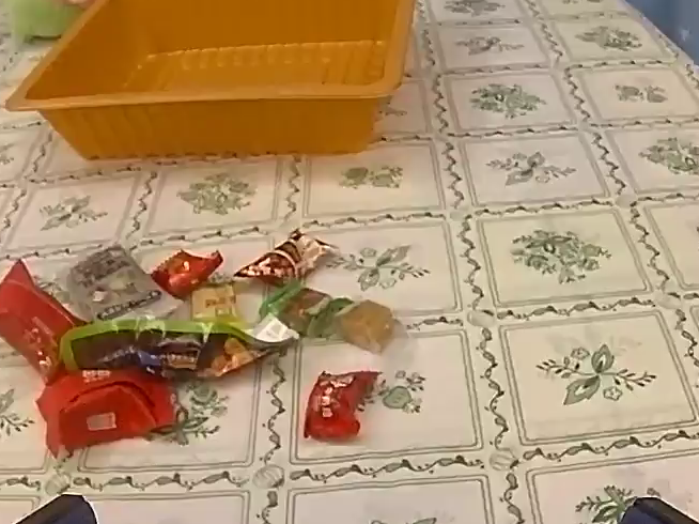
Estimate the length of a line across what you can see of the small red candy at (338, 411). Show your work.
Real size ≈ 3.0 cm
Edge pixels: (333, 440), (345, 374)
Apparent size = √((345 − 333)² + (440 − 374)²) = 67 px
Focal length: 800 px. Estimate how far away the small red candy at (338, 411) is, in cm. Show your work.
Distance = focal length × real size / apparent size = 800 × 3.0 / 67 = 35.8 cm
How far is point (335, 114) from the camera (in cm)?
48.4
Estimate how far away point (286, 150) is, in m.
0.52
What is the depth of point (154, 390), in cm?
36.6
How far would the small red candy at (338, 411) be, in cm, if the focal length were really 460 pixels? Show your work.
Distance = focal length × real size / apparent size = 460 × 3.0 / 67 = 20.6 cm
